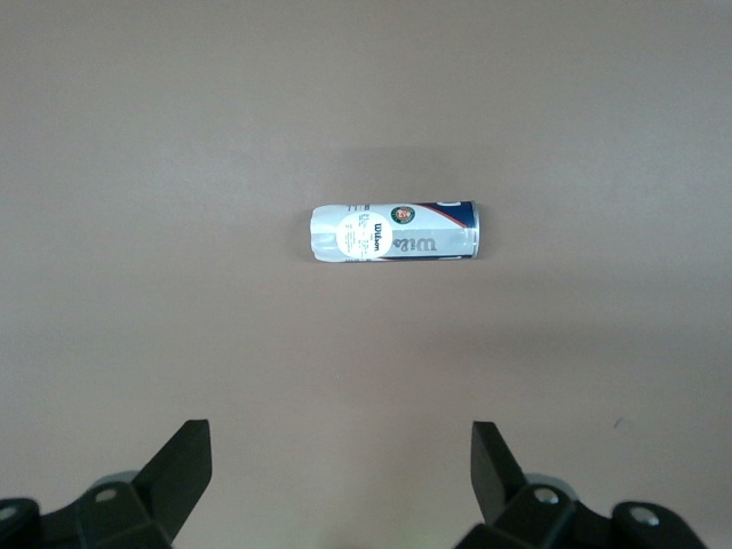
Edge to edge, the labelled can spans 71 millimetres.
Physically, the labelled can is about 207 millimetres in length.
